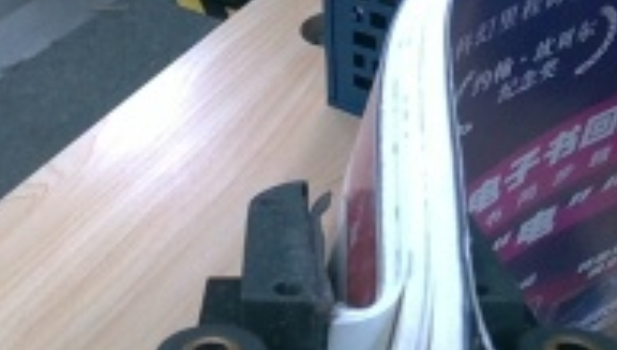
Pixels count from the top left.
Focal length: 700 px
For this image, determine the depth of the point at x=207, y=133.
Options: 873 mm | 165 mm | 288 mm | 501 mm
501 mm
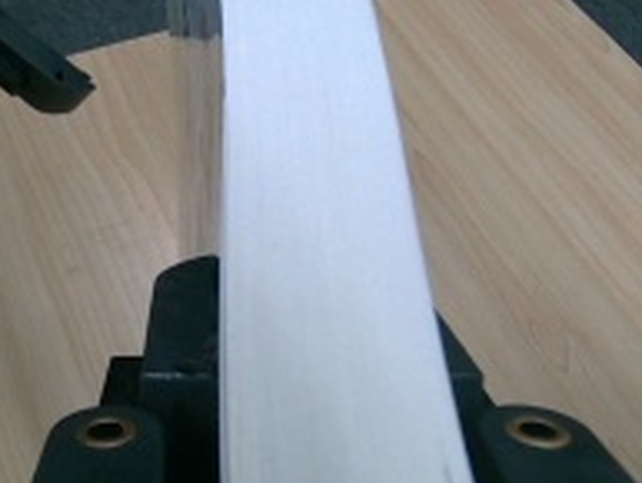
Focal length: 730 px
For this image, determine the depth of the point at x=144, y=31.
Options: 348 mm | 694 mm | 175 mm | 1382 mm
1382 mm
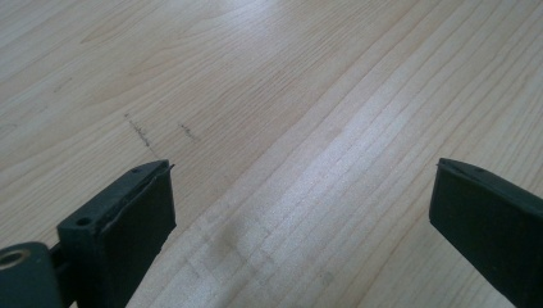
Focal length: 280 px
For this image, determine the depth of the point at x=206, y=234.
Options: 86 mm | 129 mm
129 mm
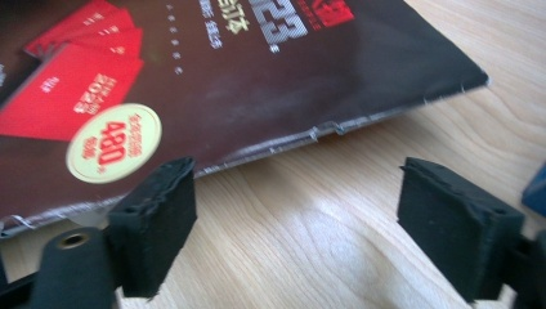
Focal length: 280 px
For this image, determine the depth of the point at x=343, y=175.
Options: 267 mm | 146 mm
146 mm
